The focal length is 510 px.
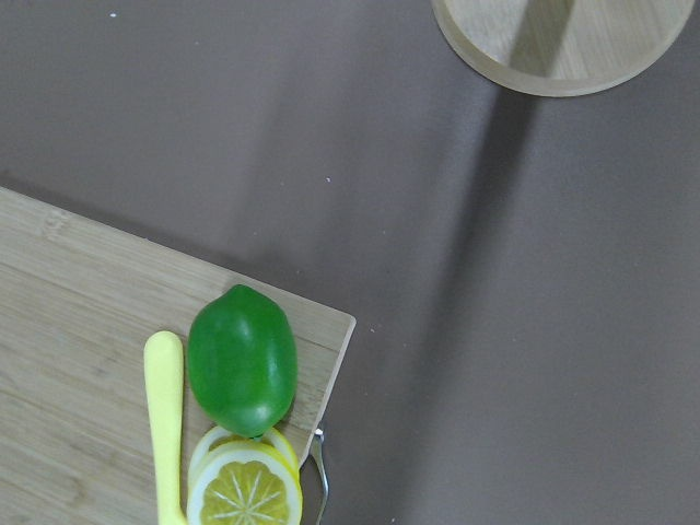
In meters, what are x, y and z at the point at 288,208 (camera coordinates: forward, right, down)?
(0.300, -0.037, -0.031)

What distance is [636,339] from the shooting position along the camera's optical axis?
0.27 m

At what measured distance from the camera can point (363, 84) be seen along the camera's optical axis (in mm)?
304

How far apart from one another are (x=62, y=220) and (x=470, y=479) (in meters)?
0.27

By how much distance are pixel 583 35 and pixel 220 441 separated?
0.30 metres

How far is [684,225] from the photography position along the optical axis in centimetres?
27.4

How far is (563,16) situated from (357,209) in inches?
6.25

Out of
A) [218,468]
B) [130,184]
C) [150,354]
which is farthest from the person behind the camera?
[130,184]

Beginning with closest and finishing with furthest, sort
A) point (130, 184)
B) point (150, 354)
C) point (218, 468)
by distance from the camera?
point (218, 468), point (150, 354), point (130, 184)

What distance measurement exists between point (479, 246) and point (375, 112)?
0.329ft

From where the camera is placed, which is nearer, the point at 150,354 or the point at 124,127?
the point at 150,354

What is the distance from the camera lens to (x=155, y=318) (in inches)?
11.19

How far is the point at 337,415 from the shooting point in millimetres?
283

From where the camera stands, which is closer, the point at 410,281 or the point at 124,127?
the point at 410,281

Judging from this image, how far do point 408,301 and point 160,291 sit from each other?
0.460 ft

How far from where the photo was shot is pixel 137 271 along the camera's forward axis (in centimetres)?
28.9

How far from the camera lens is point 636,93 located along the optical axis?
285 millimetres

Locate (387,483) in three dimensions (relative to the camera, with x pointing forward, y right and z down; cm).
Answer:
(27.6, 2.0, 12.2)

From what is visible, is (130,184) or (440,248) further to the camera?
(130,184)

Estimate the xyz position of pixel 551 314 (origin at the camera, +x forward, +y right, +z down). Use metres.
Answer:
(0.277, 0.110, 0.029)

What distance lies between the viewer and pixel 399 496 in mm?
274

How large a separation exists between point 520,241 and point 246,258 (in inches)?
6.20

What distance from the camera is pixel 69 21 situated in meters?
0.33
